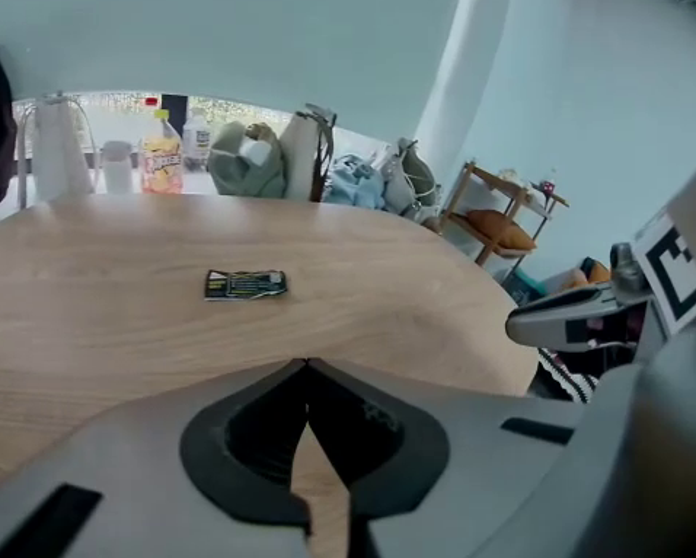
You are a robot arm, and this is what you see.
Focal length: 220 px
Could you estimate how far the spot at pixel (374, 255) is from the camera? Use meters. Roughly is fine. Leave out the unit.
0.38

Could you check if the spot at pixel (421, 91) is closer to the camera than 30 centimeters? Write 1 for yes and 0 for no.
0

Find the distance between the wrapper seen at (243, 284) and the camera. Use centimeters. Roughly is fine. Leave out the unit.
21

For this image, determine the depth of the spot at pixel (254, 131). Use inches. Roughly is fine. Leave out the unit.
19

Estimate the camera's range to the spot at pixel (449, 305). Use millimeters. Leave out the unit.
350

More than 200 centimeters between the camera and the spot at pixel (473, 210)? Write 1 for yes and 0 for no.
0

